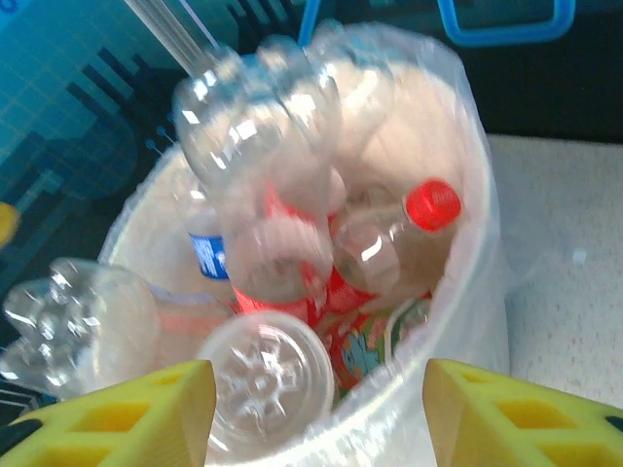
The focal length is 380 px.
The camera is separated from point (108, 175) by 74 cm.
The camera is separated from point (543, 87) by 44 cm.
Of point (468, 38) and point (65, 284), the lower depth value goes to point (65, 284).
Point (543, 185) sits 46 cm from the camera.
As for point (275, 89) and point (162, 179), the farther away is point (162, 179).
In the real scene, point (162, 179) and point (543, 87) are separated by 44 cm, point to point.
